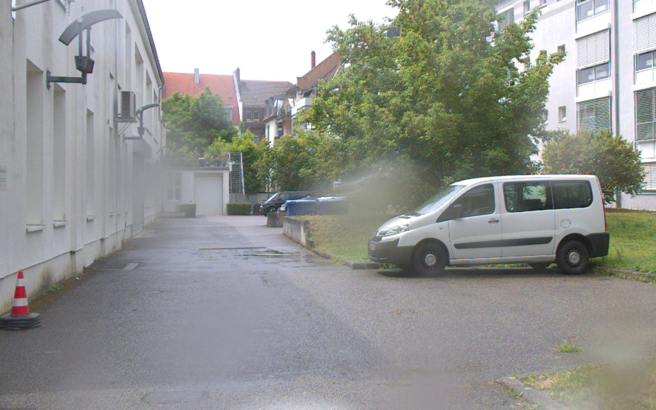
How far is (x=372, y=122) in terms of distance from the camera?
72.4ft

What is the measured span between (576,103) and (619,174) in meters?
9.14

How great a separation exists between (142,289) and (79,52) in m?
4.99

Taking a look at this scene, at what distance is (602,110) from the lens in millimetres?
37619

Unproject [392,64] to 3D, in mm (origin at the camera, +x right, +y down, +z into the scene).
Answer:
(2169, -4516, 24817)

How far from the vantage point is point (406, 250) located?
14.3 metres

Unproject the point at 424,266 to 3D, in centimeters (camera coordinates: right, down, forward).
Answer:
(188, 112, 1436)

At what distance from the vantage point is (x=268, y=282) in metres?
13.1

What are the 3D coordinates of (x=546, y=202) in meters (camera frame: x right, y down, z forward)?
(4.42, -0.04, 14.82)

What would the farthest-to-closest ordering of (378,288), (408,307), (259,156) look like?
1. (259,156)
2. (378,288)
3. (408,307)

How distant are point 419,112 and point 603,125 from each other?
988 cm

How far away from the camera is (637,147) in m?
28.3

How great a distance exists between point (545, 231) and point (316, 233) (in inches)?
388

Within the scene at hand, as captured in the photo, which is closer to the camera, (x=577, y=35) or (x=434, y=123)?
(x=434, y=123)

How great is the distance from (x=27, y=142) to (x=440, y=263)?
7643mm

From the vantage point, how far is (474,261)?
47.7ft

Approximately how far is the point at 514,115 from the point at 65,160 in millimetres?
13637

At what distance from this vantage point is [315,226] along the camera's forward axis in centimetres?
2372

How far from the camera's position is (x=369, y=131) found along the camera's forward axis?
22045 millimetres

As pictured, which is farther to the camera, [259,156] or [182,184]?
[259,156]

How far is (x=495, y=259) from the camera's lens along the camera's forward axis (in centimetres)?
1455

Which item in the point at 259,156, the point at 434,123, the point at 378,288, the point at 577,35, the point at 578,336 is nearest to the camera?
the point at 578,336

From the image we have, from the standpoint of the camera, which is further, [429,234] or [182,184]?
[182,184]
